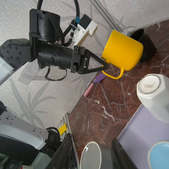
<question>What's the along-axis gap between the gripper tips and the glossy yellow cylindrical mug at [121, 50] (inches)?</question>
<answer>The fingertips would come level with the glossy yellow cylindrical mug at [121, 50] after a forward move of 7.9 inches.</answer>
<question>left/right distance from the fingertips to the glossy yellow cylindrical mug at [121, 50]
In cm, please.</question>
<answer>The side-to-side move that centers the gripper on the glossy yellow cylindrical mug at [121, 50] is 8.8 centimeters to the right.</answer>
